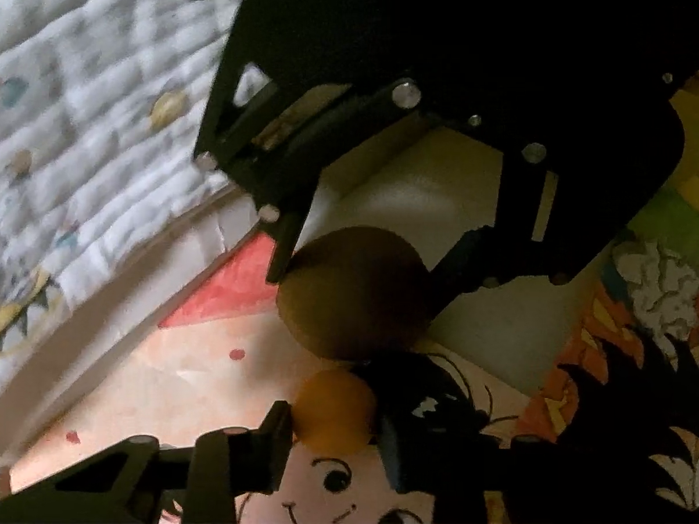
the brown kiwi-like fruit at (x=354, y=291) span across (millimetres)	62
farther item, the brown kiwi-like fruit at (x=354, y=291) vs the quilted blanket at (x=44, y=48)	brown kiwi-like fruit
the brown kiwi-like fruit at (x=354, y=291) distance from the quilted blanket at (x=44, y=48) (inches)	5.4
